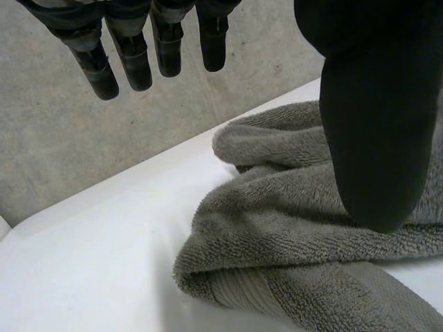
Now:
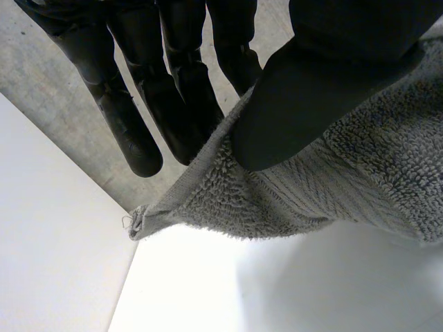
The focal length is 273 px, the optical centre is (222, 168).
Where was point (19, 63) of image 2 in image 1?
out of view
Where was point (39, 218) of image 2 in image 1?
out of view
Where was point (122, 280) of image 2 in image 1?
out of view
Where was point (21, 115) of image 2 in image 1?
out of view
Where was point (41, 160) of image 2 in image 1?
out of view
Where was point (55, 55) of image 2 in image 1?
out of view
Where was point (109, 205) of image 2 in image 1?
out of view
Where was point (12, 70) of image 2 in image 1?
out of view
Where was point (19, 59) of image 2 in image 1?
out of view
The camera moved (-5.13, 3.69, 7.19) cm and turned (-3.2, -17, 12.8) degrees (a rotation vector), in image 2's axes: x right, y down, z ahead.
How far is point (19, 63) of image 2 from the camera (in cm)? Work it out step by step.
Match in image 1: out of view, so can't triangulate
Depth by eye ≈ 55.9 cm
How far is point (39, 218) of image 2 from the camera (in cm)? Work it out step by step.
Match in image 1: out of view, so can't triangulate
Depth by eye ≈ 43.6 cm
